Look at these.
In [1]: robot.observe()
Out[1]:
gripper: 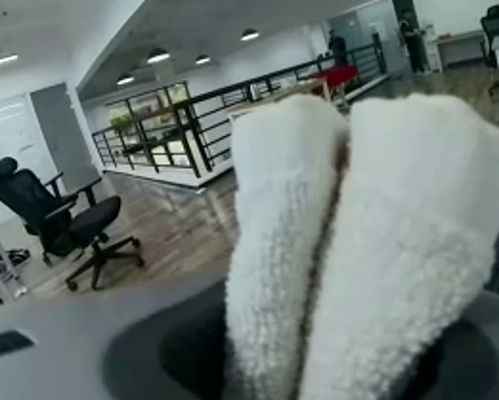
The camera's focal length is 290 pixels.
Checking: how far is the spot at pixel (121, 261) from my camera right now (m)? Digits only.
2.4
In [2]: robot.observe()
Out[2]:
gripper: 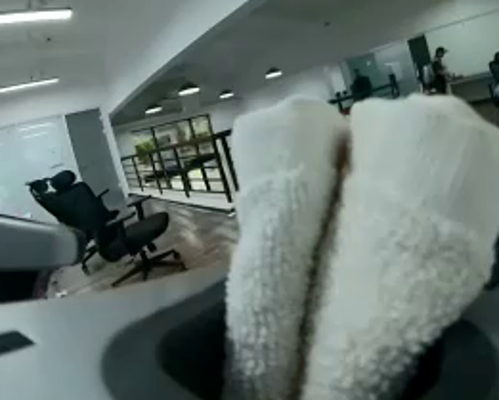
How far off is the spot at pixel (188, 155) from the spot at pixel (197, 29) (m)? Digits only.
2.5
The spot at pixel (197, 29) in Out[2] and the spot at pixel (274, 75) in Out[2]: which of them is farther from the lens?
spot at pixel (274, 75) in Out[2]
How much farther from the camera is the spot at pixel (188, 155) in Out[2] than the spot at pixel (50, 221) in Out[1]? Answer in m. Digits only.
3.3
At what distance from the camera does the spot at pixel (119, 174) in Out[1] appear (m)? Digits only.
6.1
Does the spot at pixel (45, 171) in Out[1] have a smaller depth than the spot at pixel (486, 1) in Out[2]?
no
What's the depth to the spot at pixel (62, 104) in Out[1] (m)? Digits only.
5.8
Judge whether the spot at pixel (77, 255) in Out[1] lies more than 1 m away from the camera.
yes
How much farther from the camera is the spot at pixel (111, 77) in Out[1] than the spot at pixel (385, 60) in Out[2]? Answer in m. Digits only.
0.8
